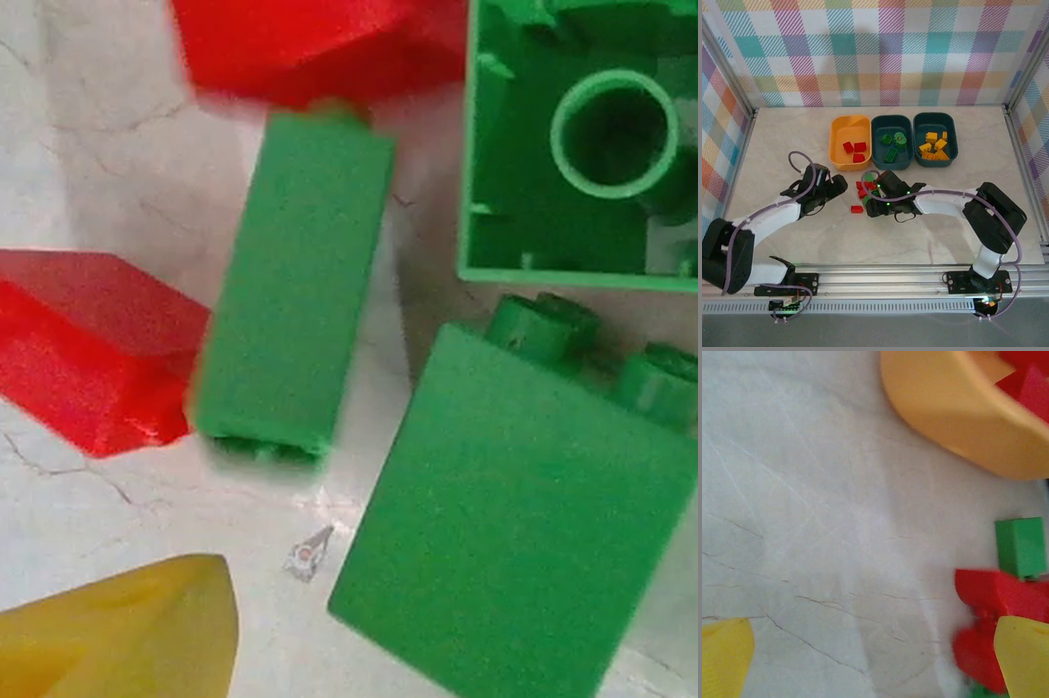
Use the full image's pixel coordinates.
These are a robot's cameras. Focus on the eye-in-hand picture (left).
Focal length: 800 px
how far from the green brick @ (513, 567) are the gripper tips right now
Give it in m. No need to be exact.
Approx. 0.01 m.

